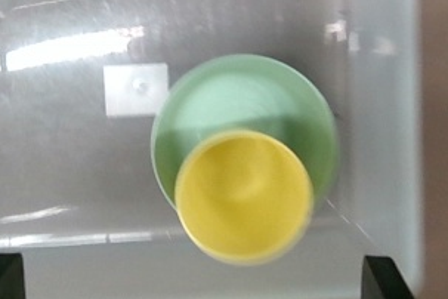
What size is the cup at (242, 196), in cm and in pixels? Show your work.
Real size: about 8.1 cm
Edge pixels: (194, 148), (292, 247)
Size in the image = sqrt((292 - 194)^2 + (247 - 148)^2) = 139 px
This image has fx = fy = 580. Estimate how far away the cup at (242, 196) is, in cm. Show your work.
Distance = focal length * real size / size in the image = 580 * 8.1 / 139 = 33.8 cm
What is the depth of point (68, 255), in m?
0.40
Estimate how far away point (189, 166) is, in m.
0.34
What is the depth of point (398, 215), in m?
0.35
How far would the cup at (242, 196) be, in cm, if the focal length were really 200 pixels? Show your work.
Distance = focal length * real size / size in the image = 200 * 8.1 / 139 = 11.7 cm
